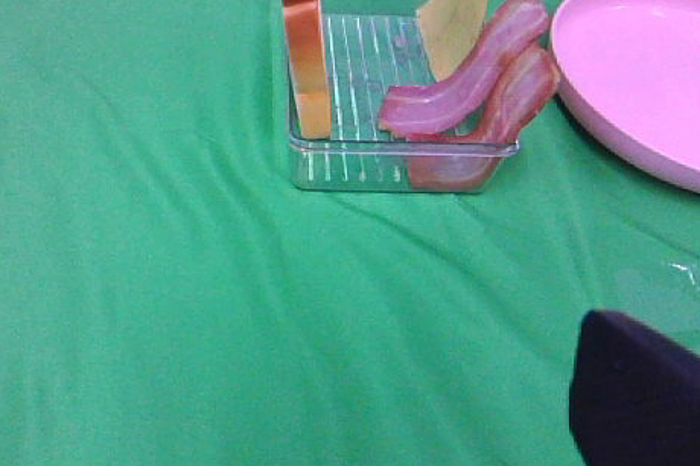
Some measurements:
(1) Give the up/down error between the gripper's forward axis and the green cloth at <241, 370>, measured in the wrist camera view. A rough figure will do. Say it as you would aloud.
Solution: Down sixteen centimetres.
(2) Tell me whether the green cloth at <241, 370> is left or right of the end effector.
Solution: Left.
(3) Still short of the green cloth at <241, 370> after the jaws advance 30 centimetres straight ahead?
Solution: No.
